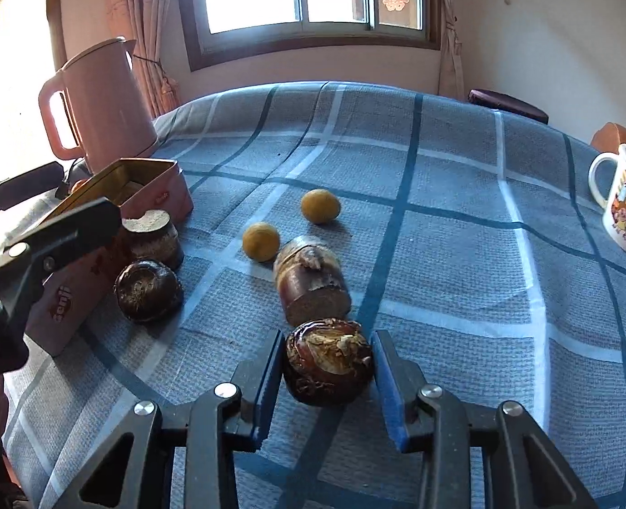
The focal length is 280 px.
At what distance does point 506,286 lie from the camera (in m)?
0.147

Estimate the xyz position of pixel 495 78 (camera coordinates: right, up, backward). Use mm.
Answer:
(1459, 1460, -1567)

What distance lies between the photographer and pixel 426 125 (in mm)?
283

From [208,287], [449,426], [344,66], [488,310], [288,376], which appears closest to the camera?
[449,426]

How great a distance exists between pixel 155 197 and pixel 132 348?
12.5 cm

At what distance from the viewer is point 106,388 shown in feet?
0.396

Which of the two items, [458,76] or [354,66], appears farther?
[458,76]

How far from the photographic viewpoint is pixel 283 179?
257mm

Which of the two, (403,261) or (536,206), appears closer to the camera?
(403,261)

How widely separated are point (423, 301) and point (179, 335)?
0.145 m

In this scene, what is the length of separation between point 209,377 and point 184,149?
0.360m

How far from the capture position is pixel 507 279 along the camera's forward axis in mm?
151

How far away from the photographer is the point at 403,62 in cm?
148.8

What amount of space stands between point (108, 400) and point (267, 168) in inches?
10.18

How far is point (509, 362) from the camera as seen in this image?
11.1 cm

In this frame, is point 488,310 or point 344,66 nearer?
point 488,310

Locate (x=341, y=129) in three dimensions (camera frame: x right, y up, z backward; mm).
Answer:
(33, 153, -315)

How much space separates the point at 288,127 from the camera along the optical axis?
341mm

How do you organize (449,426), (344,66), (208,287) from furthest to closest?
(344,66) > (208,287) > (449,426)

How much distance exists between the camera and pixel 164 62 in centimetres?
79.3

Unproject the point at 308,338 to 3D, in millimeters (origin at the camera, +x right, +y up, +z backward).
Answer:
(-2, -34, -108)

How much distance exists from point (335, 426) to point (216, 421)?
6.8cm

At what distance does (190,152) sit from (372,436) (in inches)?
15.67
